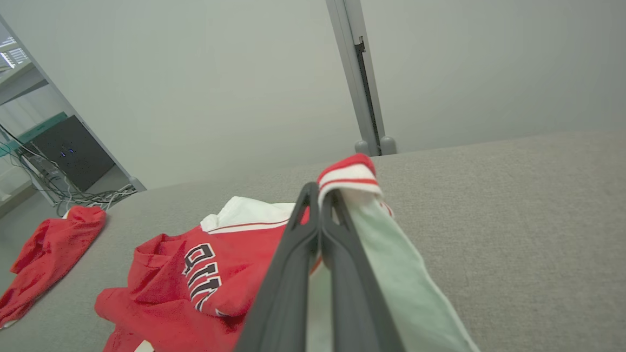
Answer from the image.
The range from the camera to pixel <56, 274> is 439 millimeters.
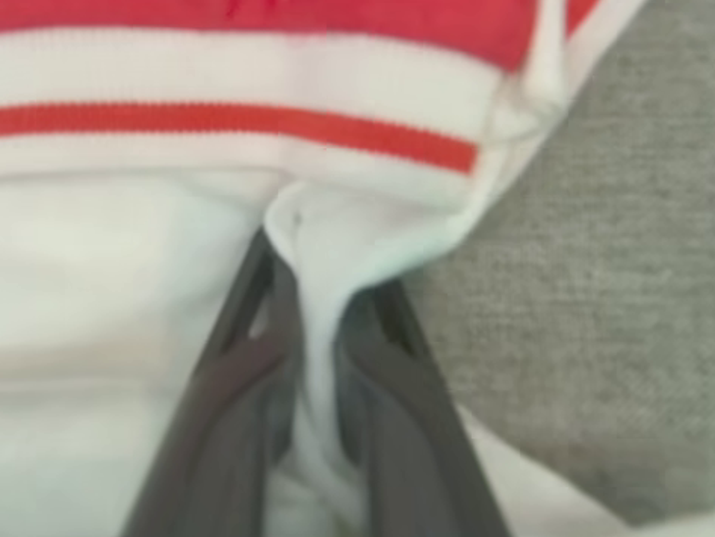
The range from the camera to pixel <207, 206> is 94 millimeters.
